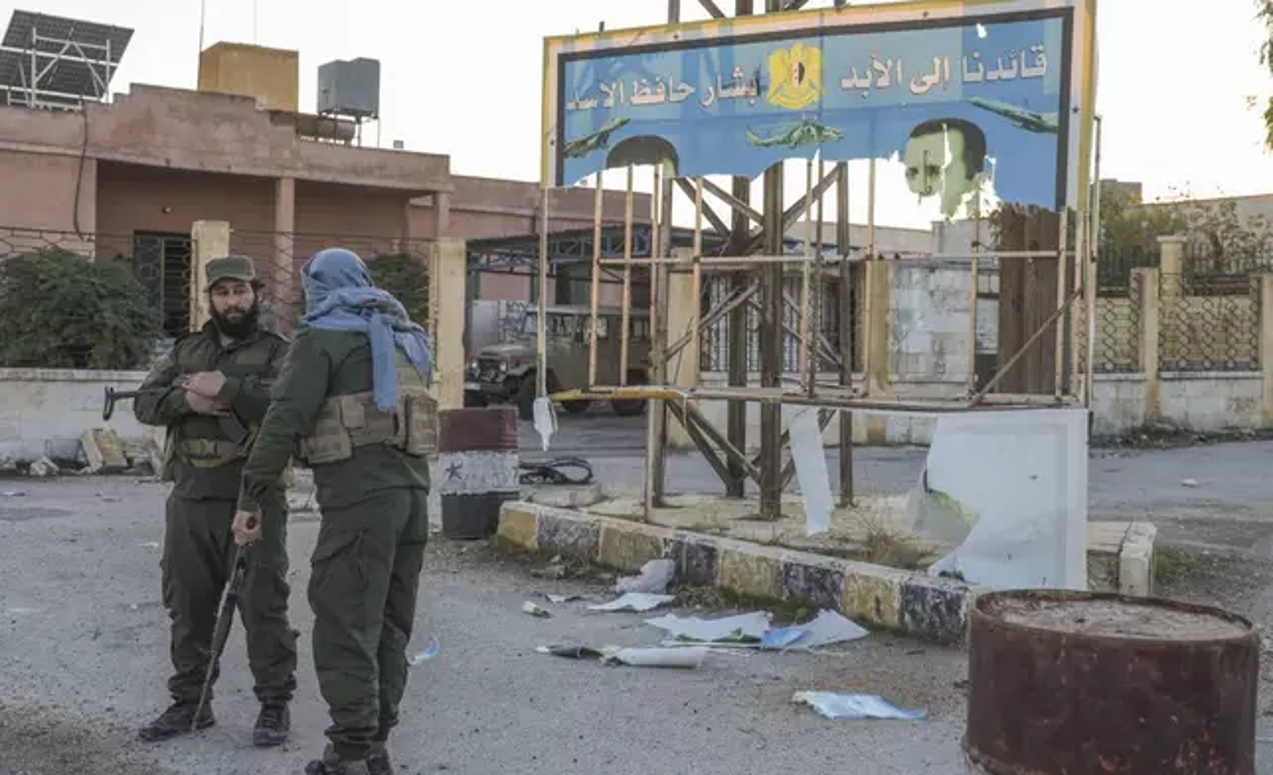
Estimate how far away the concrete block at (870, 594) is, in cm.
636.3
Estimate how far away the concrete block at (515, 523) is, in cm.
837.5
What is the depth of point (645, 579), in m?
7.180
